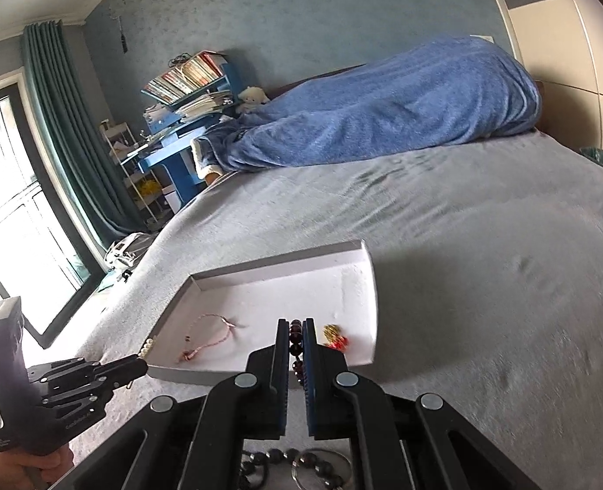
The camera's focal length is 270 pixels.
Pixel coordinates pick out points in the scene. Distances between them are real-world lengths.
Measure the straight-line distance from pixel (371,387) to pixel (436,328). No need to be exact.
roughly 21 centimeters
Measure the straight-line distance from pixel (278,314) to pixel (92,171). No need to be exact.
roughly 206 centimeters
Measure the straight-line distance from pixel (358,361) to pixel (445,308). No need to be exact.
roughly 11 centimeters
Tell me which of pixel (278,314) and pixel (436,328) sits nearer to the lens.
pixel (436,328)
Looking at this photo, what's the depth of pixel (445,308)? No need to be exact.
roughly 26 centimeters
